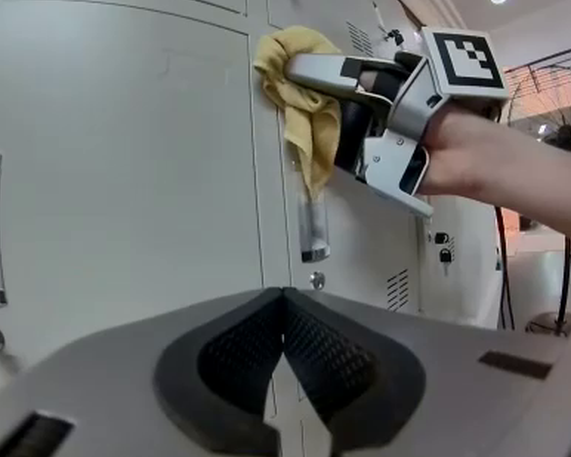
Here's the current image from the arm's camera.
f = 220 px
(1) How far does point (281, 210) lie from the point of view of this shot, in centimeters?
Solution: Approx. 21.9 cm.
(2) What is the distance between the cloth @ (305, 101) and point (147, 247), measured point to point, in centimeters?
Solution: Approx. 18.6 cm.
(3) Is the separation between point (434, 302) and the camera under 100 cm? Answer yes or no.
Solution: Yes.
